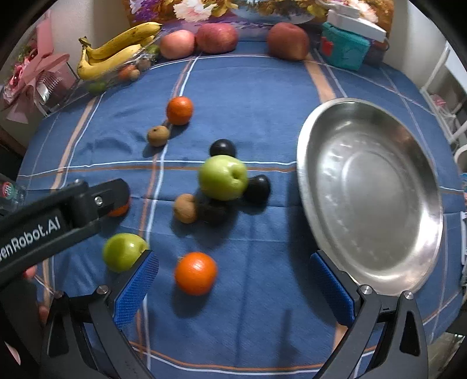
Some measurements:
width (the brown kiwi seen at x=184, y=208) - 2 cm
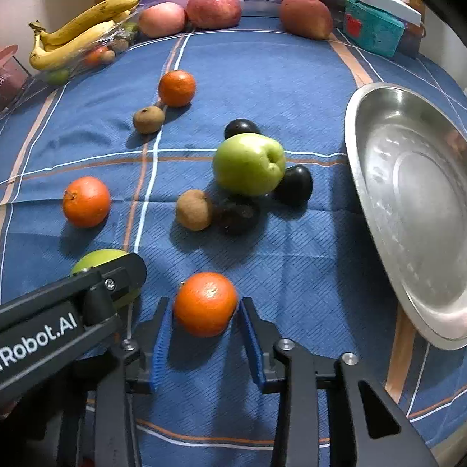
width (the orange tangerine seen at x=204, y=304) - 3 cm
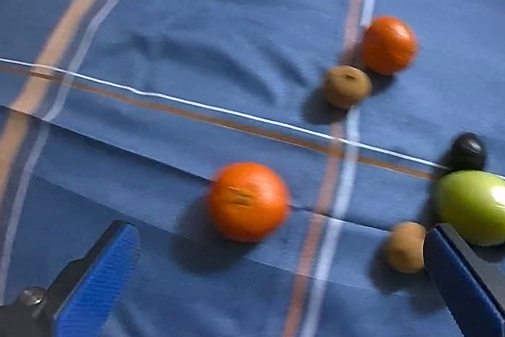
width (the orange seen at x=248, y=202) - 4 cm
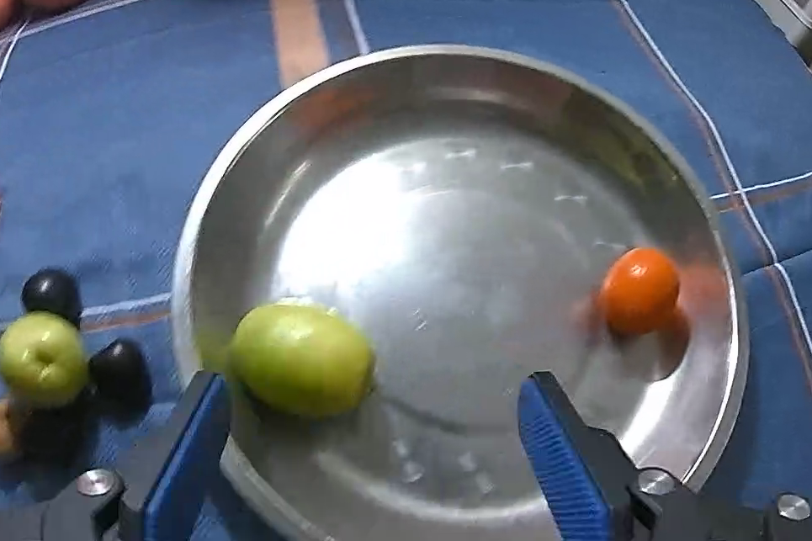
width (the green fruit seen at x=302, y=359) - 5 cm
